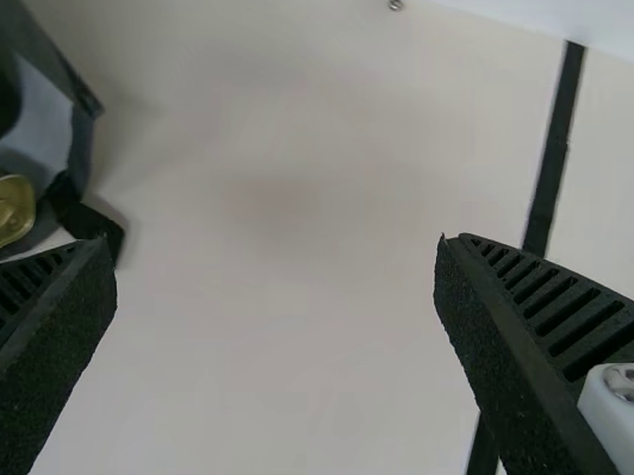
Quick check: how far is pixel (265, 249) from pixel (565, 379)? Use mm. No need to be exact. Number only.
282

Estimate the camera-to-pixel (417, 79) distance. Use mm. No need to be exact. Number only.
403

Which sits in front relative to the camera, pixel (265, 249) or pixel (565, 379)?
pixel (565, 379)

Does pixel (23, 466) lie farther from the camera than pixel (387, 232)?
No

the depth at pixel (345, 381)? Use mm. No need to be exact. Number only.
311

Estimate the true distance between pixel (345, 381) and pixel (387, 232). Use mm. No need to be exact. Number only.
111

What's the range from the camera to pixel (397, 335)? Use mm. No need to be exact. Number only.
323

